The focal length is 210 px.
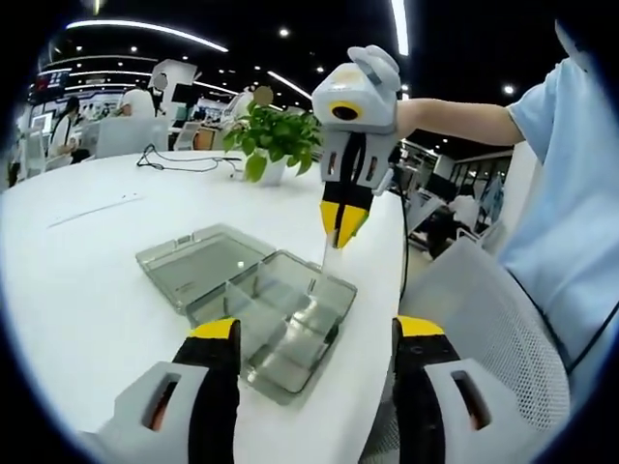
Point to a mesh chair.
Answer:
(484, 320)

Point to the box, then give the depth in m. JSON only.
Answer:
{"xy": [281, 371], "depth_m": 0.158}

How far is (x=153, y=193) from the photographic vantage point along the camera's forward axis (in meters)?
0.382

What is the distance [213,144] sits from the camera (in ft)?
11.856

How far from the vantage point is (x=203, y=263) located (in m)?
0.224

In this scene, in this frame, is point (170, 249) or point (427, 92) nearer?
point (170, 249)

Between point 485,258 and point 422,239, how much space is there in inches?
111.79

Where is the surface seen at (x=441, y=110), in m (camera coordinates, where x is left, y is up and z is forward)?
(-0.173, 0.164, 0.203)

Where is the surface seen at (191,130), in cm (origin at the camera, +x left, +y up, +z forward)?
(170.8, 139.0, 218.6)

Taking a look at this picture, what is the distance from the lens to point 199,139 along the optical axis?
10.808 feet

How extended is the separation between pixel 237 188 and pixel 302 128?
0.940ft

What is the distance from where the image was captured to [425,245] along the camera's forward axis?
2.699 metres

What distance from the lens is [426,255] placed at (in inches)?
105.54

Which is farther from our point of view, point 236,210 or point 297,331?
point 236,210

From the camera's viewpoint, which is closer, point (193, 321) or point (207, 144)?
point (193, 321)

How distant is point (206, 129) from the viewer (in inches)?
130.51

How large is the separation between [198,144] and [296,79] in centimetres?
275.1

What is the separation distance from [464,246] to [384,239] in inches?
11.84

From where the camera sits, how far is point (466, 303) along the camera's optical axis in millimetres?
210
